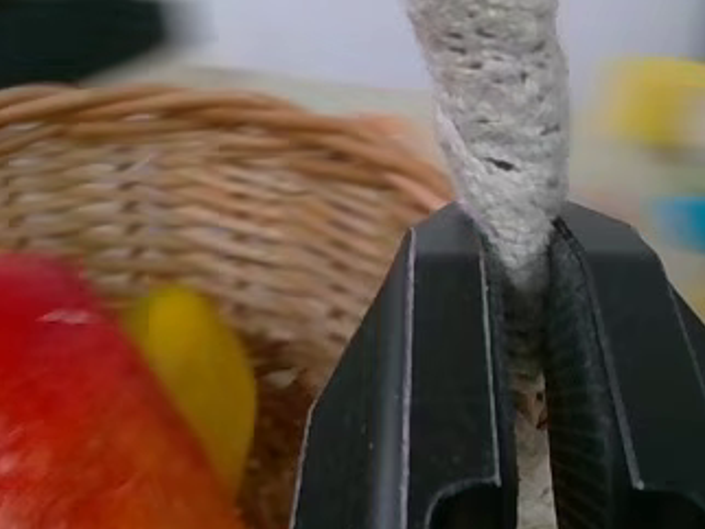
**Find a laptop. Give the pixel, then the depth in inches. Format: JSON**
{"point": null, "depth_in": null}

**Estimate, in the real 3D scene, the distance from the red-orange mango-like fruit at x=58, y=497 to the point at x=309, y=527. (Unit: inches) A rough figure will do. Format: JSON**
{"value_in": 3}

